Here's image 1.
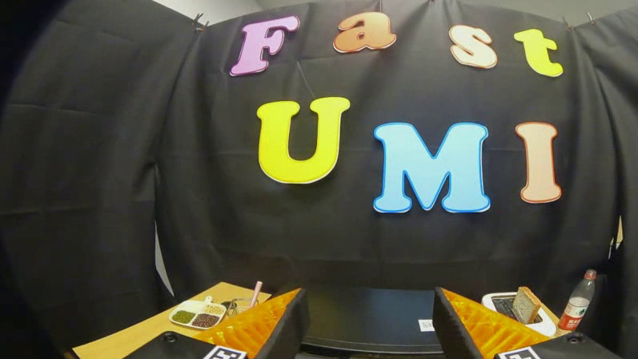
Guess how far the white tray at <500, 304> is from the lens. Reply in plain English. Approximately 35.5 cm.
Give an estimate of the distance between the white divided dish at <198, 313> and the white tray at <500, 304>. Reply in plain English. Around 75.5 cm.
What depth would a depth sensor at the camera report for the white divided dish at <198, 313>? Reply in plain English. Its depth is about 57.1 cm.
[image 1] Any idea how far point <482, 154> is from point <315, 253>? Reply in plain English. About 58.3 cm.
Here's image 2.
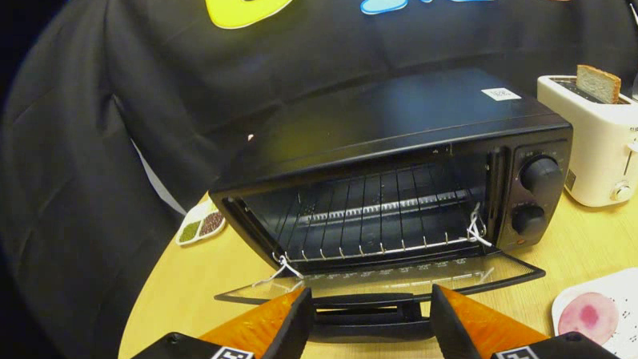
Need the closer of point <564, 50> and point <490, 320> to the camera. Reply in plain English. I'd say point <490, 320>.
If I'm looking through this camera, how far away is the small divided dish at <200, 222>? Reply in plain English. The small divided dish at <200, 222> sits about 53.5 cm away.
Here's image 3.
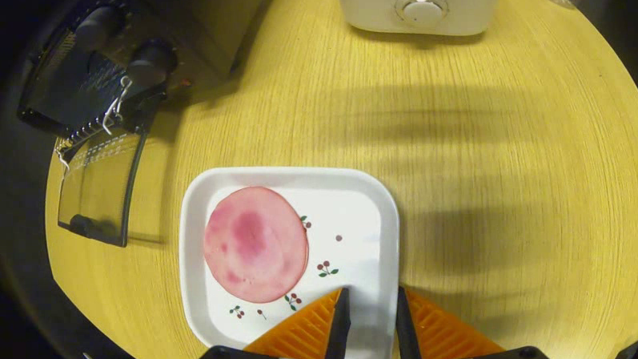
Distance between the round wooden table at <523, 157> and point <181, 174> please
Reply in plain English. 26.7 cm or so.
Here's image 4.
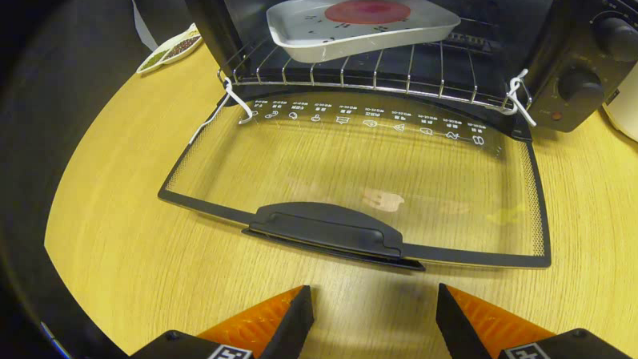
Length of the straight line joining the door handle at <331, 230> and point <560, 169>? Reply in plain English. Approximately 18.8 cm.
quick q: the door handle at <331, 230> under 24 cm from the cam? Yes.
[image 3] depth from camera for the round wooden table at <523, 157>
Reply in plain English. Around 12.7 cm.
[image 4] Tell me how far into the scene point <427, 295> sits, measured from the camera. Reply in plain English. About 12.7 cm.
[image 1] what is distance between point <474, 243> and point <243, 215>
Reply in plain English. Somewhere around 70.1 cm.
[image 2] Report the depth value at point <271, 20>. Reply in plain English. 48.4 cm from the camera.
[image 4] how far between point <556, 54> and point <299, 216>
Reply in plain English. roughly 20.2 cm
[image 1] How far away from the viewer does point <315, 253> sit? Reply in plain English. The depth is 72.2 cm.
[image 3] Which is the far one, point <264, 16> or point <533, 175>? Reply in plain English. Point <264, 16>, I'd say.
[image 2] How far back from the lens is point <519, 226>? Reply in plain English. Roughly 17.5 cm.
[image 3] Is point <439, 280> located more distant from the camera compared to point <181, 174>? No.
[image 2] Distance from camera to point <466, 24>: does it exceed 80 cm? No.
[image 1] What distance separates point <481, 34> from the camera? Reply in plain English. 62.5 cm, roughly.
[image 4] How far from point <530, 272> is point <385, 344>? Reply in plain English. They're about 10.7 cm apart.
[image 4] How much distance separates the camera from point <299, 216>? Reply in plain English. The camera is 14.9 cm from point <299, 216>.
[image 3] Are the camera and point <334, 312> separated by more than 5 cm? Yes.
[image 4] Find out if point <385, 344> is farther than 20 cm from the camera No.
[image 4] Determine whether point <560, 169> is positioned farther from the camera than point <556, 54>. Yes.
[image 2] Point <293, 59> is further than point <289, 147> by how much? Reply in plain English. It's 29.8 cm farther away.
